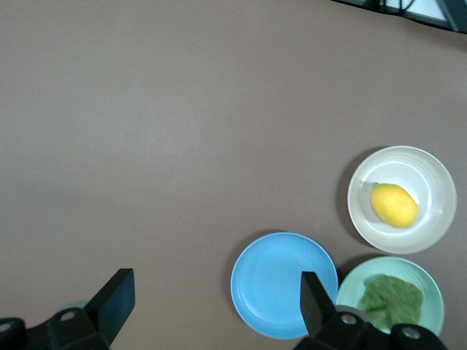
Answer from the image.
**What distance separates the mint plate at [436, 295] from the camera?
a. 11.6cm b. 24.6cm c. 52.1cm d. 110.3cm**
c

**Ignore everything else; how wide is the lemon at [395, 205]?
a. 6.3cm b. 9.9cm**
a

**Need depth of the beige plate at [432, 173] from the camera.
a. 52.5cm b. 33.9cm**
a

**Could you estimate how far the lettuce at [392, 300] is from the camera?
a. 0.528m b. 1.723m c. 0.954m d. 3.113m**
a

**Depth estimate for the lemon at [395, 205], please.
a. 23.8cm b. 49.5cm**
b

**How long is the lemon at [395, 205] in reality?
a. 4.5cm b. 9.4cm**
b

